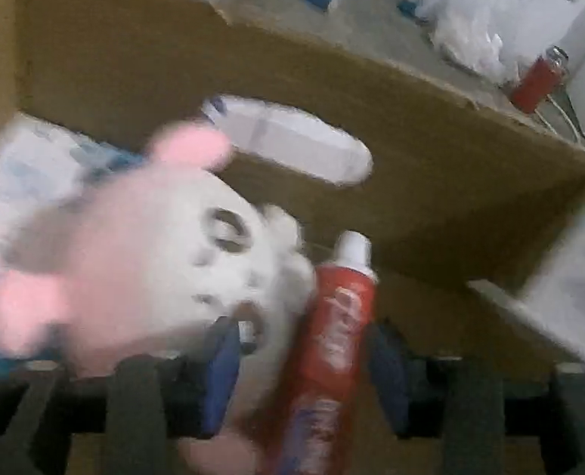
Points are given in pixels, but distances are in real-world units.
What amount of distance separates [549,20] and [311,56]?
4.836 feet

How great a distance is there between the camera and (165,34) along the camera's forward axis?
0.210 meters

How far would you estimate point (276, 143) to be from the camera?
229mm

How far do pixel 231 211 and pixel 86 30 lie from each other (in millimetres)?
108

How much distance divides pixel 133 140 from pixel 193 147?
0.148ft

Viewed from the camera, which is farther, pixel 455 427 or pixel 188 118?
pixel 188 118

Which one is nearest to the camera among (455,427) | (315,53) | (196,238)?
(455,427)

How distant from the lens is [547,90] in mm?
1277

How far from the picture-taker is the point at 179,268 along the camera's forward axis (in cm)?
15.8

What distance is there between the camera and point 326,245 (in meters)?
0.273

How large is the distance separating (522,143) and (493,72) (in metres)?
1.273

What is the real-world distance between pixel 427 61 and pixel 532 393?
4.439 feet

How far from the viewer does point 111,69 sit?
223 mm

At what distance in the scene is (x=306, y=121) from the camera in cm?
22.7

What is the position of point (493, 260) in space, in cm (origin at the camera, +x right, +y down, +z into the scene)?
(9.9, 1.2, 26.5)

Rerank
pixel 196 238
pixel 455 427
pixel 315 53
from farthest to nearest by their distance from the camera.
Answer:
pixel 315 53
pixel 196 238
pixel 455 427

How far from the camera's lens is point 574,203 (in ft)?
0.762

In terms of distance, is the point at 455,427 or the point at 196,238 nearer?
the point at 455,427

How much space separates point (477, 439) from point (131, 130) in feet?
0.688

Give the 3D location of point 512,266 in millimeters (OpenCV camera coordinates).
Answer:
(106, 15, 259)

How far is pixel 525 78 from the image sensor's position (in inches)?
51.05

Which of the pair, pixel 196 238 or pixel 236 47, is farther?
pixel 236 47

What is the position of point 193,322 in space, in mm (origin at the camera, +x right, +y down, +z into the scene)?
(-27, 23, 153)
